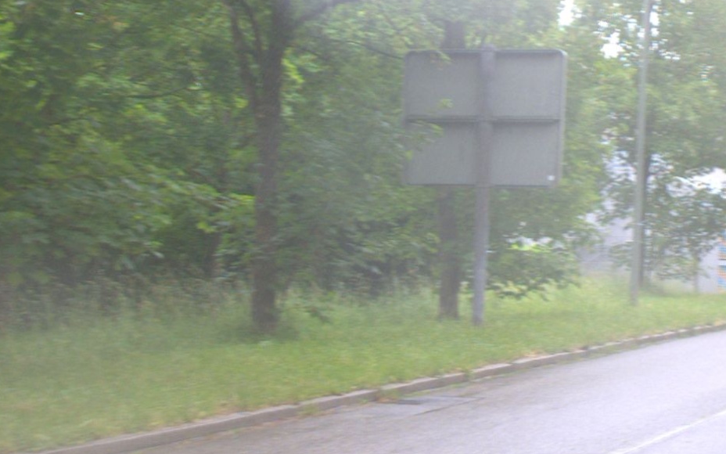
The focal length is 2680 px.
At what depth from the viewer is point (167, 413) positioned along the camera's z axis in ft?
66.5

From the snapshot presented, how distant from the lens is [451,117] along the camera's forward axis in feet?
131

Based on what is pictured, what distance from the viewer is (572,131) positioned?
39.1 m

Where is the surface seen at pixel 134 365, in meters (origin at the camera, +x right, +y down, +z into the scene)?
(-2.20, 1.32, 25.80)

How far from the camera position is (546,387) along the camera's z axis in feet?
92.8

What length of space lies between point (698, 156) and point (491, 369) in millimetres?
32994

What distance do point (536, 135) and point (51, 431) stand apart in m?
21.8

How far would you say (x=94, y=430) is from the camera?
62.1 feet

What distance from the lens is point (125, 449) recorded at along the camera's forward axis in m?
18.9

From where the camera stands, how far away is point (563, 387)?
28216 mm

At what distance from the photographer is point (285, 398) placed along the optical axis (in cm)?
2300

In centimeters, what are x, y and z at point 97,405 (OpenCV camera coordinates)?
(-207, 138, 2089)

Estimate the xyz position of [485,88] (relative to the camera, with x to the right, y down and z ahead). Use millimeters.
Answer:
(1811, -2027, 39626)

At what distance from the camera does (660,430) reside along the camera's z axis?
21.7 metres
